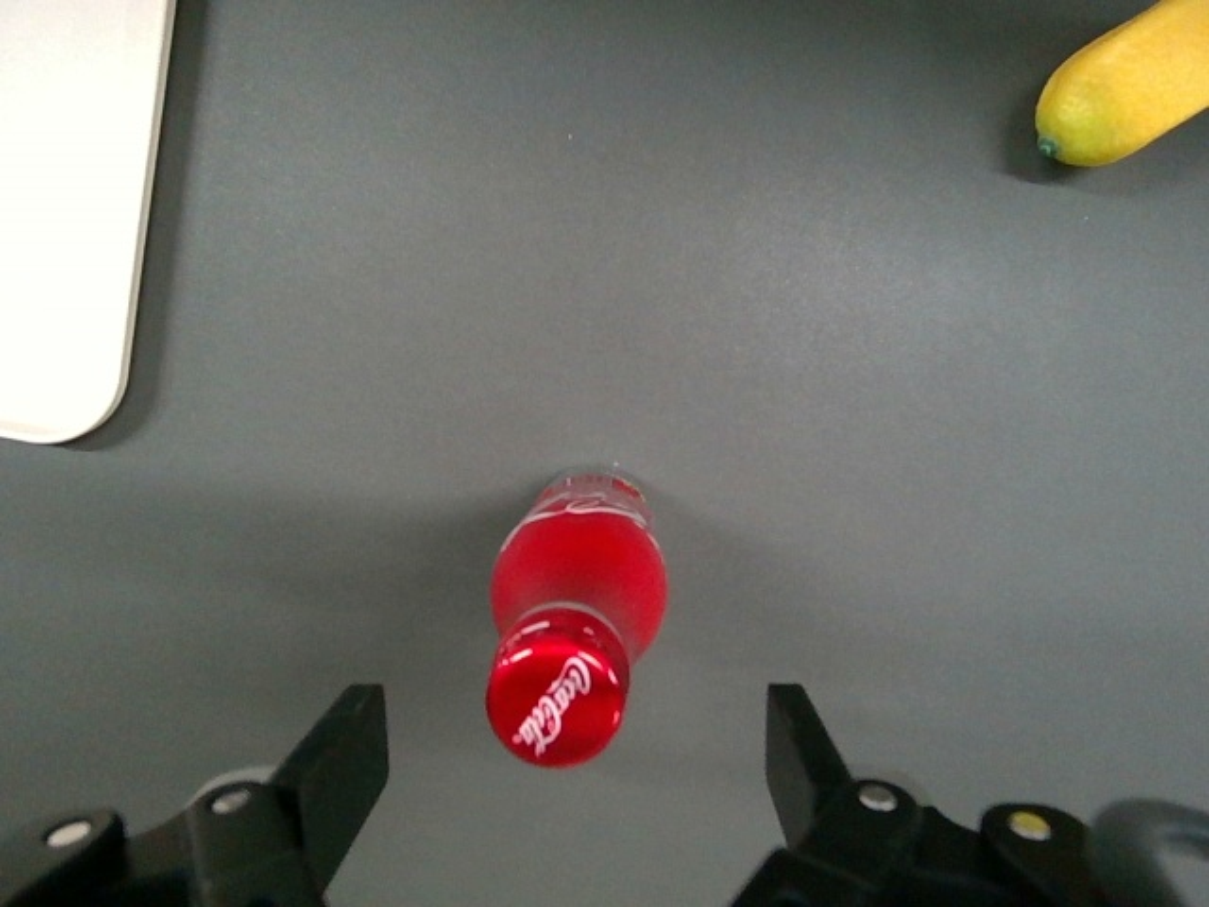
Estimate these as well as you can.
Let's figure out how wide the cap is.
approx. 2.6 cm
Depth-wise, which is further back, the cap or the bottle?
the bottle
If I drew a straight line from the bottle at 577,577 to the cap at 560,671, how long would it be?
approx. 4.1 cm
